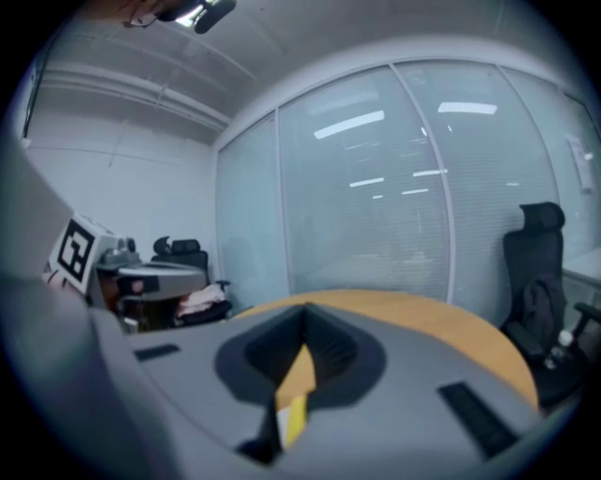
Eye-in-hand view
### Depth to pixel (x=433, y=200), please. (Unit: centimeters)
60.1

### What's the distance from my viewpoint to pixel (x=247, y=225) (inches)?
53.2

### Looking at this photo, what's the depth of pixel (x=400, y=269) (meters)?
0.708

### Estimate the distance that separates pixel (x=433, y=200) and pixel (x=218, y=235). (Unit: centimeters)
211.9

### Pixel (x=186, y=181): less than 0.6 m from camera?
No.

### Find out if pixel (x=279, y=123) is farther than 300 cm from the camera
No.

